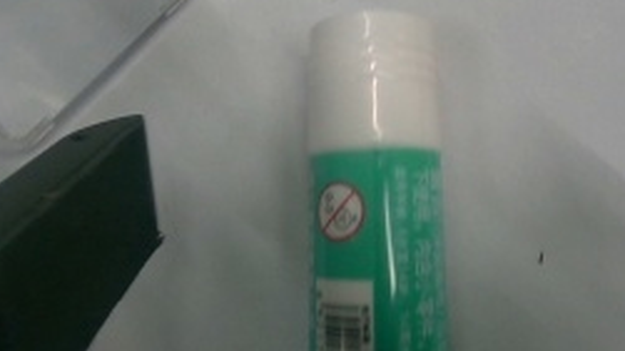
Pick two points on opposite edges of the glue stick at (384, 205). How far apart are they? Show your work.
True span ≈ 2.3 cm
Opposite edges: (311, 207), (440, 204)
Apparent span = √((440 - 311)² + (207 - 204)²) = 129 px
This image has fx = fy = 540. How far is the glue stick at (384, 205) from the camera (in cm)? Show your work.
Depth = focal length × true span / apparent span = 540 × 2.3 / 129 = 9.6 cm
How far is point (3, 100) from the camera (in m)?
0.12
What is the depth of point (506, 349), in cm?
10.9
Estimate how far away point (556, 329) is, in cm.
11.0
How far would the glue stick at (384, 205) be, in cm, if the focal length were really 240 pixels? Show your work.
Depth = focal length × true span / apparent span = 240 × 2.3 / 129 = 4.3 cm
